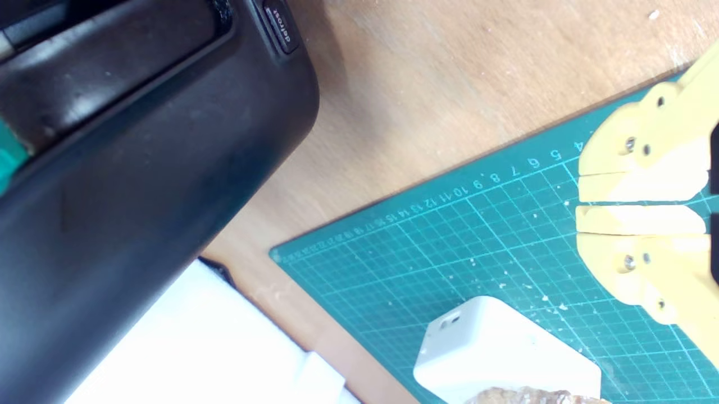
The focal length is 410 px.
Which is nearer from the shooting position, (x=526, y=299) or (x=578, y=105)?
(x=578, y=105)

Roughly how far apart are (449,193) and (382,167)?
2.26 inches

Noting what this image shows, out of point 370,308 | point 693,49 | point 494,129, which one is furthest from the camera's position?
point 370,308

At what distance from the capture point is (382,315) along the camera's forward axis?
0.491m

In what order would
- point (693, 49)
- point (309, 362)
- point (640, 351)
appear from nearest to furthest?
point (693, 49) < point (640, 351) < point (309, 362)

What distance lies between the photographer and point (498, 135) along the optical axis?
0.275 m

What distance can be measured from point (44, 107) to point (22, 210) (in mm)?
33

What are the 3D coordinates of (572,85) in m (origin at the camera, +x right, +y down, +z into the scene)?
(0.126, -0.071, 0.235)

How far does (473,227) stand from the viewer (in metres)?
0.335

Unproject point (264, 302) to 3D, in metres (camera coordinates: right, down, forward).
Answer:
(-0.124, 0.133, 0.621)

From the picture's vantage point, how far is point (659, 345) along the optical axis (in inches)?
13.20

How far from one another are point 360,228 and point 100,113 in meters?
0.274

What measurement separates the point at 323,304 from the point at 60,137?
0.431 metres

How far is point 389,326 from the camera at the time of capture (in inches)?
19.71

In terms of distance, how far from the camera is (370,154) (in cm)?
33.3

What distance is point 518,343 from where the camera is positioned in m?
0.361

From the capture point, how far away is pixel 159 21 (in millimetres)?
169

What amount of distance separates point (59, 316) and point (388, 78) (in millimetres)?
226

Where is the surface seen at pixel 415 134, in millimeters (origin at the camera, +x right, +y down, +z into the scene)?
(50, -56, 302)

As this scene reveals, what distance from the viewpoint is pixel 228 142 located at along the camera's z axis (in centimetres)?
19.8

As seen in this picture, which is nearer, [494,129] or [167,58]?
[167,58]

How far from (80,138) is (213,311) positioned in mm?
486

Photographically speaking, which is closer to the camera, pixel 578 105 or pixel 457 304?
pixel 578 105
